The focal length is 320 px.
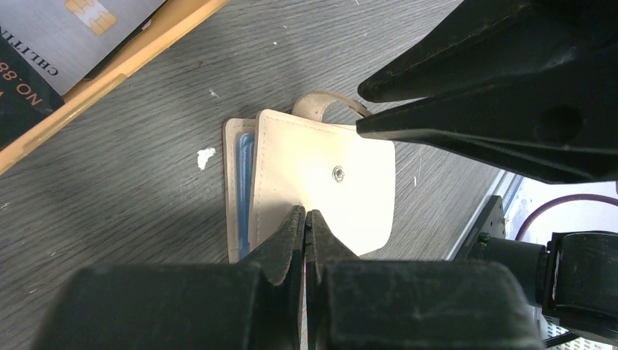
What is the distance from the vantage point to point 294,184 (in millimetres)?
151

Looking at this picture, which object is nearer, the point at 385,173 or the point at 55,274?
the point at 55,274

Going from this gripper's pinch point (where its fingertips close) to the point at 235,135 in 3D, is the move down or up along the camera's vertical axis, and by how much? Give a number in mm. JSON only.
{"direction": "up", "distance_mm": 36}

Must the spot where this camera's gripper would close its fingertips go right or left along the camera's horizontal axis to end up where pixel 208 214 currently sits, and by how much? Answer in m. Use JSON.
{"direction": "left", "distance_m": 0.040}

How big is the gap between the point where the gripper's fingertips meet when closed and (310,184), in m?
0.02

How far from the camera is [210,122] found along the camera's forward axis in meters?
0.13

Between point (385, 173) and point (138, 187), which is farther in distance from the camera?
point (385, 173)

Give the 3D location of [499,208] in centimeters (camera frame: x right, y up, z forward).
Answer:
(24.5, -4.0, 40.1)

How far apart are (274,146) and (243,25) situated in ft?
0.19

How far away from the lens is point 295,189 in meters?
0.15

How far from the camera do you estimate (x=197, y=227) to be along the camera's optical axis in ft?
0.43

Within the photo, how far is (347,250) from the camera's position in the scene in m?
0.09

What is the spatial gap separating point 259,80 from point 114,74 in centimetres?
8.5

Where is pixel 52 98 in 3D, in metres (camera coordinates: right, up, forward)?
(-0.068, 0.021, 0.083)

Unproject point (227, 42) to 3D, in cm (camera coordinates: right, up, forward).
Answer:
(-3.6, 5.9, 13.7)

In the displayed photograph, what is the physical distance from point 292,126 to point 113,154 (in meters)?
0.07

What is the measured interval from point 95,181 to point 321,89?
0.392ft

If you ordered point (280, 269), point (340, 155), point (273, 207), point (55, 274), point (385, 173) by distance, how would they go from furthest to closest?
point (385, 173) → point (340, 155) → point (273, 207) → point (55, 274) → point (280, 269)

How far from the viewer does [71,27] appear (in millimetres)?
92

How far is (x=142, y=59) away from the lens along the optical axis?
0.07 m

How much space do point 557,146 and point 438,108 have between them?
1.42 inches

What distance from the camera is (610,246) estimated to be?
0.26 m

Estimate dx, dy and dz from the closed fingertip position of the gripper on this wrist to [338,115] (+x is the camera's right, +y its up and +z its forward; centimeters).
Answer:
(2.0, 5.5, 4.0)

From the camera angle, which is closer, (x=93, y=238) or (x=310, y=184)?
(x=93, y=238)

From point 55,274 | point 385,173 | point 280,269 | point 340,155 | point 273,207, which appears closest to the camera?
point 280,269

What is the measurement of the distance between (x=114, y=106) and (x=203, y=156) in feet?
0.12

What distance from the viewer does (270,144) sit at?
14.1cm
